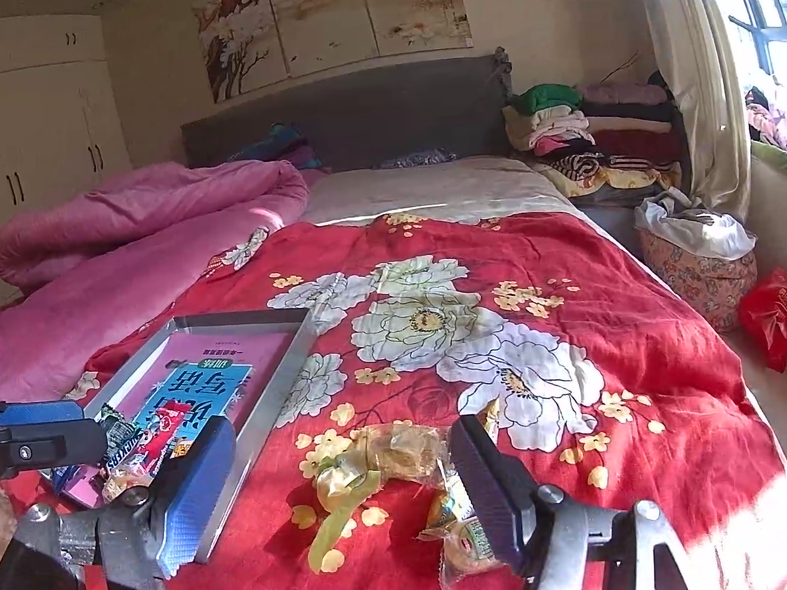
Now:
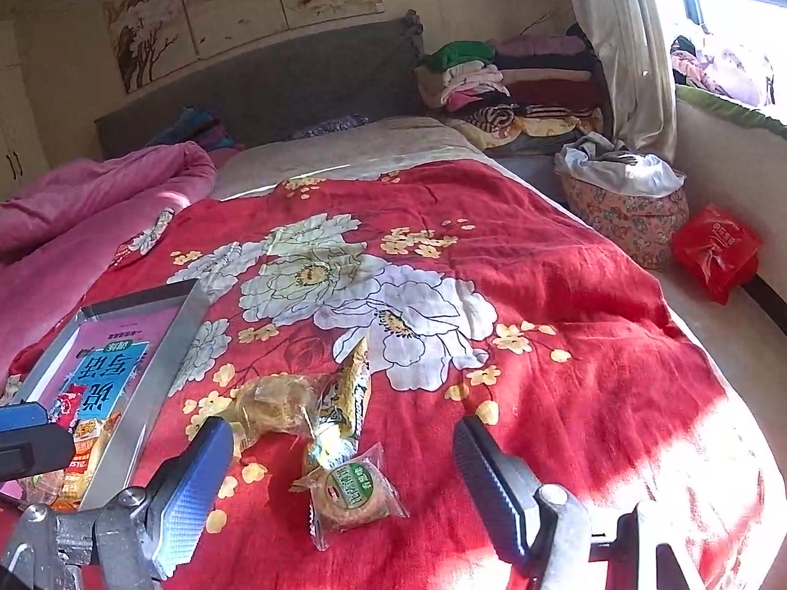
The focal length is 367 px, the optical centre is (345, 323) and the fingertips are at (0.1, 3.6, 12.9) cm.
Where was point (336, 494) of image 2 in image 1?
[469, 545]
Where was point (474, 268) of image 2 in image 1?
[585, 334]
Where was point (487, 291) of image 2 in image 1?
[597, 359]
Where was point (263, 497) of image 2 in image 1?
[384, 541]
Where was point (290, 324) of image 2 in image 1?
[411, 371]
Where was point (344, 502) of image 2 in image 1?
[475, 553]
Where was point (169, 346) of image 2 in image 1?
[280, 375]
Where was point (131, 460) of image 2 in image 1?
[236, 487]
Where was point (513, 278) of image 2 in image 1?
[620, 349]
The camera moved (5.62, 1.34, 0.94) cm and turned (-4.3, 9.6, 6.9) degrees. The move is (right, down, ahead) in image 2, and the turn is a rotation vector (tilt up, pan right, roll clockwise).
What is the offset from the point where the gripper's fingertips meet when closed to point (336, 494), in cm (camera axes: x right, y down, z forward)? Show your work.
In image 1: (469, 545)
Lens distortion: too large to triangulate
Depth ~ 17.3 cm
Right of the camera ~ -0.5 cm
Down from the camera ~ 8.7 cm
From the fingertips = (right, down, depth) - fingertips = (-0.5, 8.7, 17.3) - (0.1, 3.6, 12.9) = (-0.6, 5.1, 4.4) cm
Between the fingers? no
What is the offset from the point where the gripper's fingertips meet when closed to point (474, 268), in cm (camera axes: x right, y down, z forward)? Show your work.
In image 1: (585, 334)
Lens distortion: too large to triangulate
Depth ~ 31.8 cm
Right of the camera ~ 11.7 cm
Down from the camera ~ -5.1 cm
From the fingertips = (right, down, depth) - fingertips = (11.7, -5.1, 31.8) - (0.1, 3.6, 12.9) = (11.6, -8.7, 18.9) cm
Between the fingers? no
